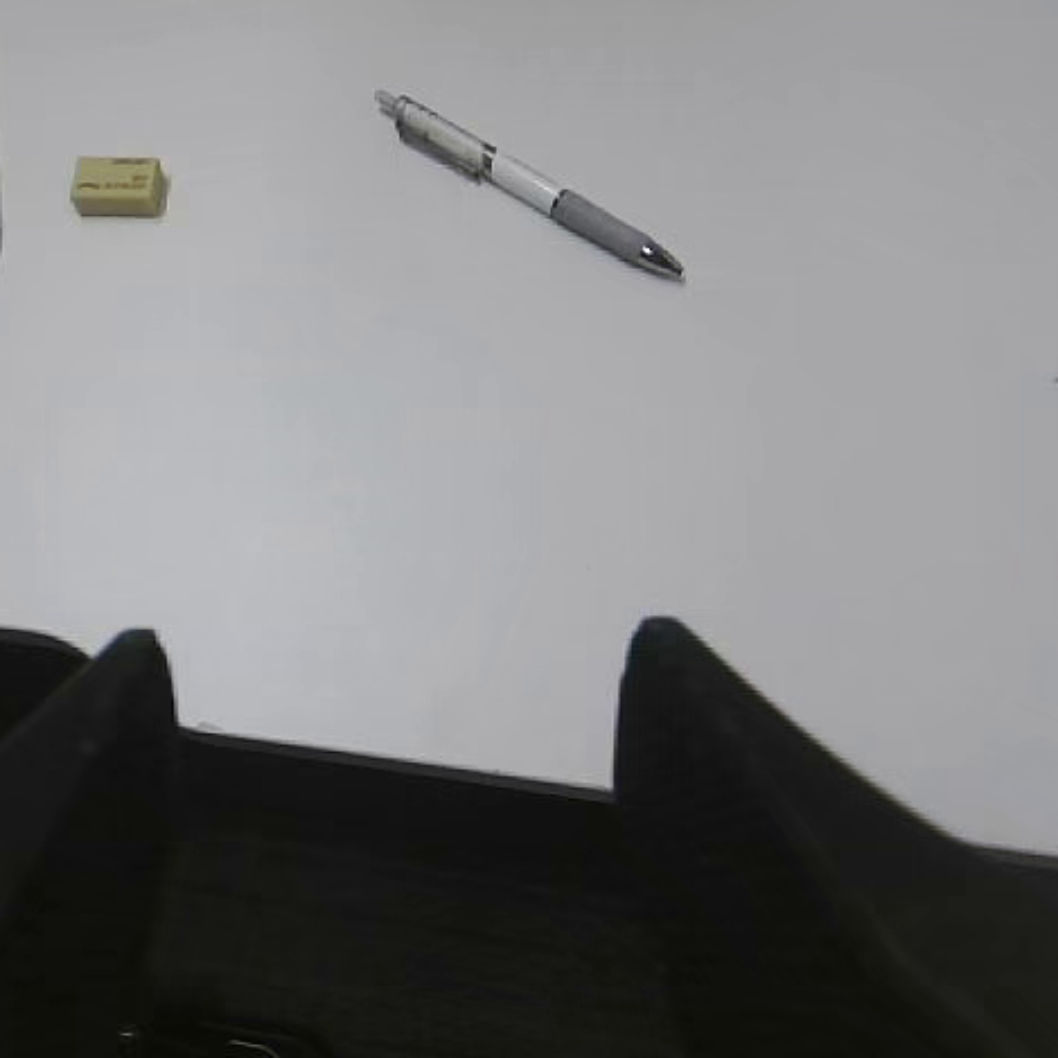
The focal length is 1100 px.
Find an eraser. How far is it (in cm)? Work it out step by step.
Location: (113, 188)
Endpoints: (73, 187), (168, 187)
Apparent span = 168 − 73 = 95 px
Physical span ≈ 3.6 cm
Depth = focal length × physical span / apparent span = 1100 × 3.6 / 95 = 41.7 cm
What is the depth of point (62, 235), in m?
0.433
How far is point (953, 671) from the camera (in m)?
0.332
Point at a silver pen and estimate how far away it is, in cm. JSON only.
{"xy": [422, 127], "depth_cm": 43.7}
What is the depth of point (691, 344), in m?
0.391
